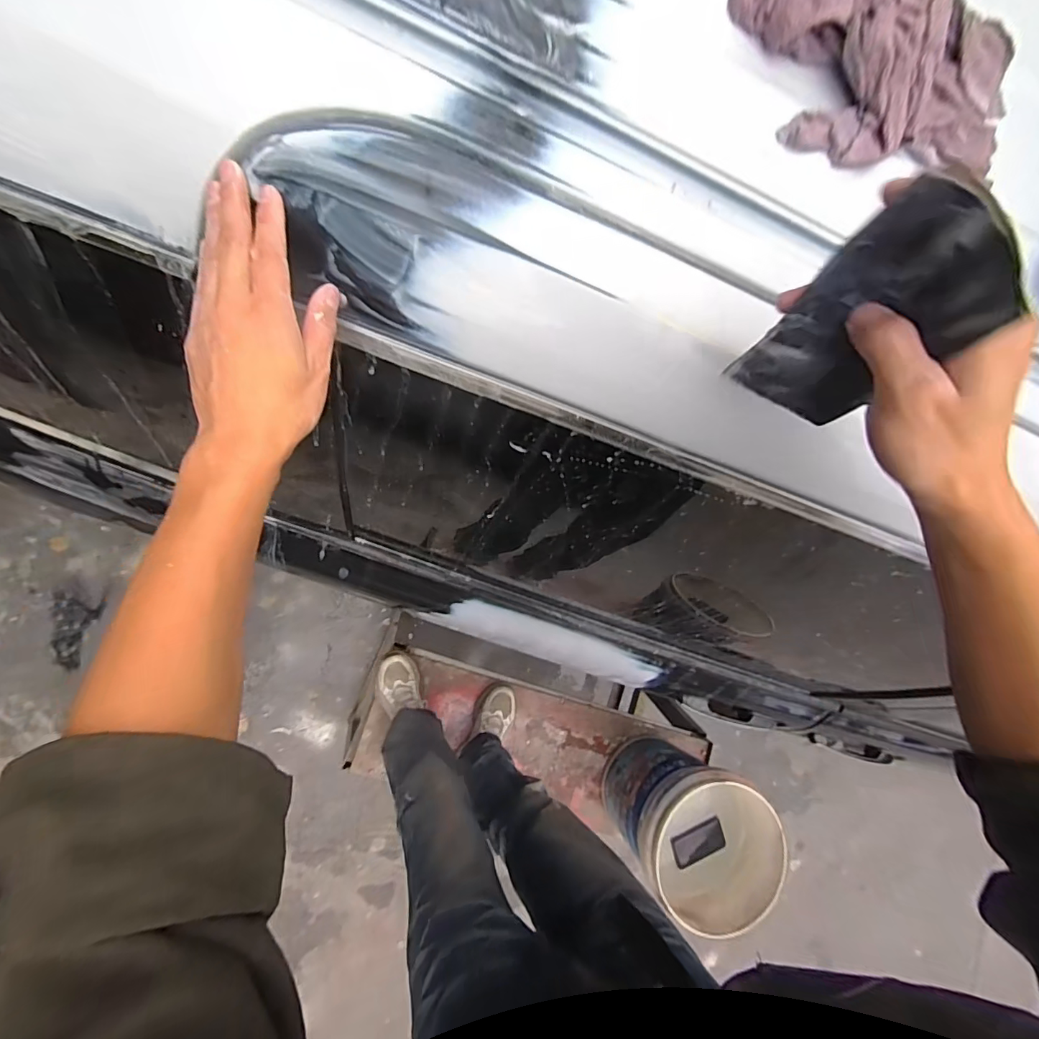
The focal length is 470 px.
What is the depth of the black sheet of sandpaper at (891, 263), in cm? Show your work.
Endpoints: (771, 402), (995, 197)
Actual span ≈ 15.9 cm
Apparent span = sqrt((995 - 771)^2 + (402 - 197)^2) = 304 px
Depth = focal length * actual span / apparent span = 470 * 15.9 / 304 = 24.6 cm
